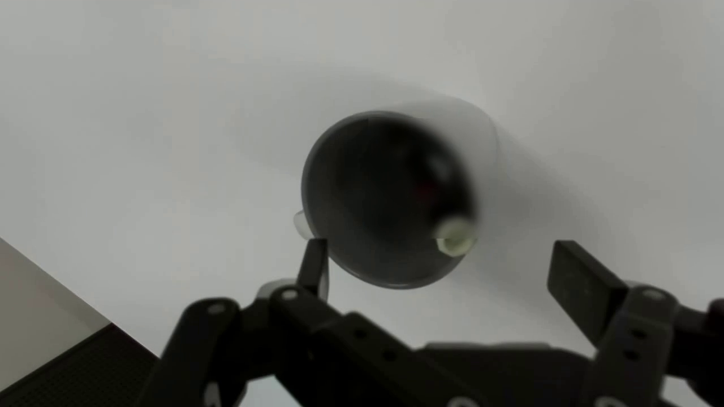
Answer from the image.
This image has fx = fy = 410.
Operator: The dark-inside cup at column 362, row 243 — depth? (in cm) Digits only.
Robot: 19.5
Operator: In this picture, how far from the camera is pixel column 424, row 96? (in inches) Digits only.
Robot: 11.5
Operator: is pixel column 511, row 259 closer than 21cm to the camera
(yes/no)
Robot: no
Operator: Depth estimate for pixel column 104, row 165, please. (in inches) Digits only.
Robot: 18.2
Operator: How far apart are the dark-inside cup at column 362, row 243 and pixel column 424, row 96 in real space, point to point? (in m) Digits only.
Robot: 0.143
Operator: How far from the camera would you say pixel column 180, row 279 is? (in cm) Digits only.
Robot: 47.9
